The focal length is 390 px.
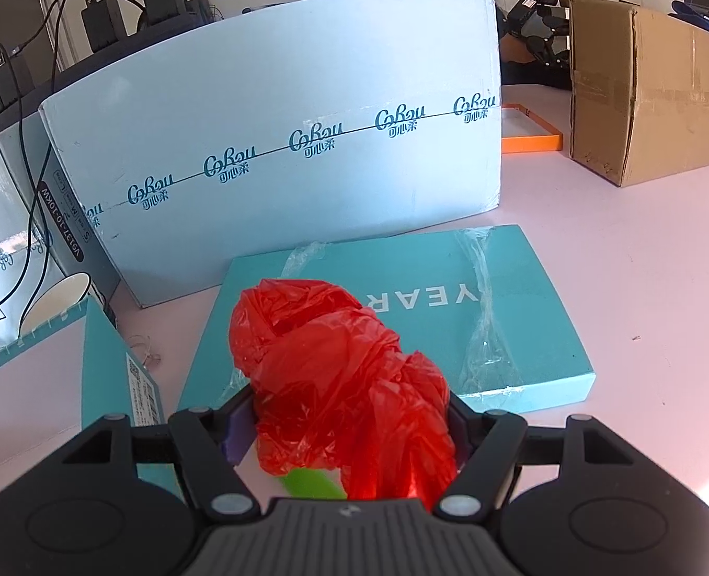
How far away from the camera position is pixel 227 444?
9.2 cm

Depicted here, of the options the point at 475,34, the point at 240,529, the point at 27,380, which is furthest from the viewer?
the point at 475,34

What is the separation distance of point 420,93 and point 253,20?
0.570 feet

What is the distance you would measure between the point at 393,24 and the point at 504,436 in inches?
13.84

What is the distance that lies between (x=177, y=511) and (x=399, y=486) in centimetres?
5.8

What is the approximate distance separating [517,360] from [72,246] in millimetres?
482

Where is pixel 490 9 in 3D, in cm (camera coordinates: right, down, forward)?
(13.8, -28.1, 30.0)

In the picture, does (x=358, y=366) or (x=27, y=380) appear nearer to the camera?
(x=358, y=366)

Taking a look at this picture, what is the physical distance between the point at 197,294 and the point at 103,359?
0.202m

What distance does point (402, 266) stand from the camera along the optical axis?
35.0 cm

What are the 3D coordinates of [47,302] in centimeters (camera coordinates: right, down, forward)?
(-35.8, 1.4, 35.0)

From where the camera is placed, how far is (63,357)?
257 millimetres

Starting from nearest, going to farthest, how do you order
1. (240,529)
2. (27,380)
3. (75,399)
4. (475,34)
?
(240,529) → (27,380) → (75,399) → (475,34)

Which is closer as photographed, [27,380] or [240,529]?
[240,529]

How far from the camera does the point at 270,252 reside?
0.398 meters

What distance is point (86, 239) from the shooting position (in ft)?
1.341

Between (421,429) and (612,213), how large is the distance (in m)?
0.475

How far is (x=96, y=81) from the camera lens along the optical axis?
0.845ft

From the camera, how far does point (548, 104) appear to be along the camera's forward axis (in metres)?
0.801

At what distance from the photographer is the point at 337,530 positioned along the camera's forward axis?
49 millimetres

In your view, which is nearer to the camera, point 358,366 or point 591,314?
point 358,366

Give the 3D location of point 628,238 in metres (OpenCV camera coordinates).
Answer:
(0.329, -0.062, 0.380)

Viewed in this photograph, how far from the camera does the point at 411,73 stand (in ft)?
1.085
